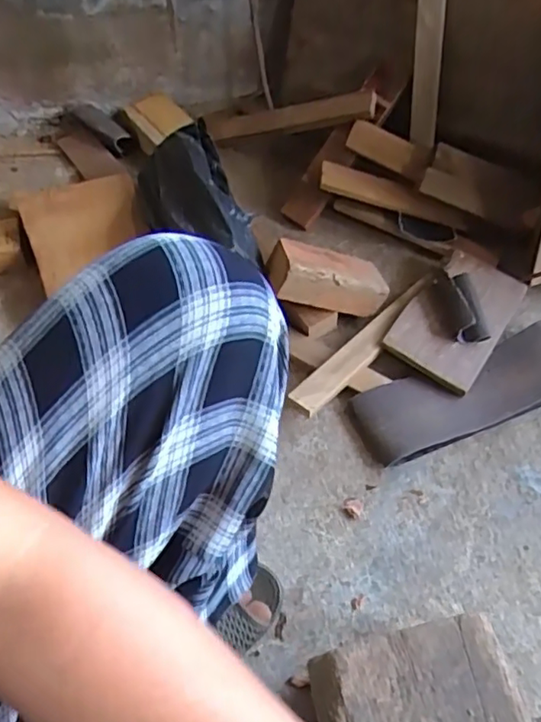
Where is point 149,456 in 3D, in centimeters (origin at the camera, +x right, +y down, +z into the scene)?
(-6.1, 4.8, 30.0)

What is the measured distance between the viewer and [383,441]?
68.5 cm

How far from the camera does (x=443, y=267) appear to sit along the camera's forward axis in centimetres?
82.1

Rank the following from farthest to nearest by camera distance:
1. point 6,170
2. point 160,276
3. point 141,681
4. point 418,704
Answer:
point 6,170
point 418,704
point 160,276
point 141,681

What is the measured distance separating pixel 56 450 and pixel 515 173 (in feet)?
2.459

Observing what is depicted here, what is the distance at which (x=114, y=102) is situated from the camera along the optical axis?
41.64 inches

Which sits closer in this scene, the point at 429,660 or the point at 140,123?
the point at 429,660

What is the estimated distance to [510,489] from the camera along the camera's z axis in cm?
67.2

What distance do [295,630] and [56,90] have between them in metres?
0.949

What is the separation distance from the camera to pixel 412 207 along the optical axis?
0.897 meters

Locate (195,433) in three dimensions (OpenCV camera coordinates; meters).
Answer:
(-0.039, 0.038, 0.312)

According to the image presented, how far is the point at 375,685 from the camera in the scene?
1.438ft

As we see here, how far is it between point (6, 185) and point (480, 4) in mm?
751

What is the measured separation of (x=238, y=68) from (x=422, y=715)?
1015 millimetres

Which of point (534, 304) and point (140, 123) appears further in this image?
point (140, 123)

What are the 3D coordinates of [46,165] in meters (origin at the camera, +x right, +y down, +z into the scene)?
(-0.368, -0.320, 1.022)

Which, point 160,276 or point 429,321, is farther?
point 429,321

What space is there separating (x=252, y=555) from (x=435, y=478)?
26.0 centimetres

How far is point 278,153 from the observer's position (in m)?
0.988

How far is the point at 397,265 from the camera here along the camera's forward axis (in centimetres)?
88.7

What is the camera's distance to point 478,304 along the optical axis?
778 millimetres

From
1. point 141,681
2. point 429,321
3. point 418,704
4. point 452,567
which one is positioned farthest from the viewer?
point 429,321

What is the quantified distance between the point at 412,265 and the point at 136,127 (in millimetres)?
514
